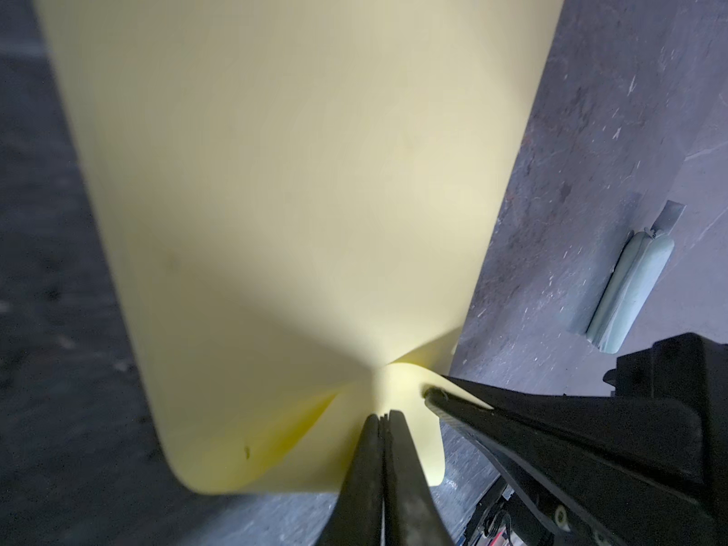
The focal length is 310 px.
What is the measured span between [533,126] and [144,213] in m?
0.113

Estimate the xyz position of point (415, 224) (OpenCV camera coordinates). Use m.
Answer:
(0.014, -0.012, 0.080)

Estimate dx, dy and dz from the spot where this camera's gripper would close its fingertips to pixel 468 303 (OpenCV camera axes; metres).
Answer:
(0.037, -0.036, 0.025)

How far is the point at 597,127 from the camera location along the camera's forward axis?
5.56 inches

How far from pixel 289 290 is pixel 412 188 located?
3.6cm

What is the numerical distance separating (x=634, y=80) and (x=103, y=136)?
0.225m

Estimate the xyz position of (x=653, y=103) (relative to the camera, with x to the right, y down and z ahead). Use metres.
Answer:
(0.205, -0.111, 0.197)

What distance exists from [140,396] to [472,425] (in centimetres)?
9.5

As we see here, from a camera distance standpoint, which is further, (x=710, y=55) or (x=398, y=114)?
(x=710, y=55)

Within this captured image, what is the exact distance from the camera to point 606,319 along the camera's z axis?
417 millimetres

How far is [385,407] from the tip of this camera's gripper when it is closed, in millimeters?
8

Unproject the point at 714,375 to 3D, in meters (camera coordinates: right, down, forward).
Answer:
(0.111, 0.030, 0.090)

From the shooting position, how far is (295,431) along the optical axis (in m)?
0.082

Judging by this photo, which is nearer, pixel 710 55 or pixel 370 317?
pixel 370 317

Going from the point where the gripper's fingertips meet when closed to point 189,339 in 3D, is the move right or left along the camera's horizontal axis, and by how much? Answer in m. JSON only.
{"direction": "left", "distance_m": 0.035}

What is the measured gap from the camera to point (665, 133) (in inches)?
10.56

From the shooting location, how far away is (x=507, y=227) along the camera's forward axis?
11.9 centimetres

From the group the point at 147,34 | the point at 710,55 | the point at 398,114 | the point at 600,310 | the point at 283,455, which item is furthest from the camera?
the point at 600,310

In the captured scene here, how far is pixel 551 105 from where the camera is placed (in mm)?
103

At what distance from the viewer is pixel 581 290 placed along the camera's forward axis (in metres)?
0.289

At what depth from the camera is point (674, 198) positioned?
527 millimetres

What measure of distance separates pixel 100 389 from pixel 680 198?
799mm

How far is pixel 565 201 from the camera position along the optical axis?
0.154 meters

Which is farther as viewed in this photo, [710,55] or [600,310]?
[600,310]

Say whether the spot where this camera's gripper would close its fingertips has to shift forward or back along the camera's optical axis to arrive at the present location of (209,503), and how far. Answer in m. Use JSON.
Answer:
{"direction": "back", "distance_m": 0.022}

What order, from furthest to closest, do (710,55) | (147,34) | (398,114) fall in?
(710,55) → (398,114) → (147,34)

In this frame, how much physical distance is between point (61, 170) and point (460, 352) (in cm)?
13.8
